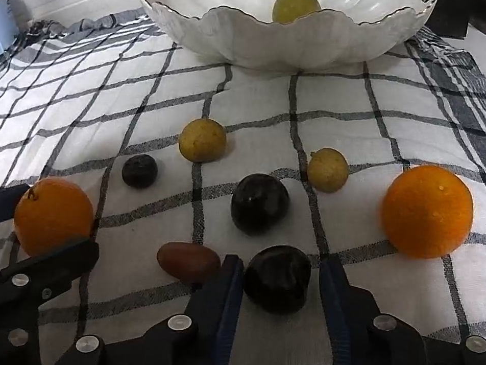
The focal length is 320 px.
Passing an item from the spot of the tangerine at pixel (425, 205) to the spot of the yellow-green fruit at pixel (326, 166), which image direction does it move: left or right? left
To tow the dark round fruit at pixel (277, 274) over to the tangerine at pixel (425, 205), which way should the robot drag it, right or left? right
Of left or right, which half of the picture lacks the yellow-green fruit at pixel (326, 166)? left
